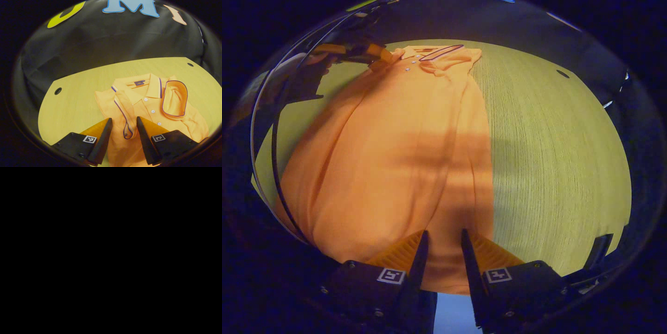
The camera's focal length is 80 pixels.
1. Depth-wise, the spot at pixel [77, 98] or the buttons seen at [153, 111]: which comes first?
A) the spot at pixel [77, 98]
B) the buttons seen at [153, 111]
B
2. What's the spatial distance between the spot at pixel [138, 87] and the table seen at [77, 99]?
A) 42cm
B) 23cm
B
3. How far from the camera would you say the folded-in sleeve seen at [123, 111] is?
A) 17cm
B) 33cm
A
4. Depth estimate for the table seen at [77, 99], please.
A) 26cm
B) 5cm
C) 15cm
D) 9cm
A
5. How far does the camera sit from the spot at pixel [109, 124]?
A) 6cm
B) 3cm
C) 12cm
C
6. Tell me the distance from the camera to the spot at pixel [143, 103].
A) 5cm
B) 18cm
C) 9cm
D) 35cm
B
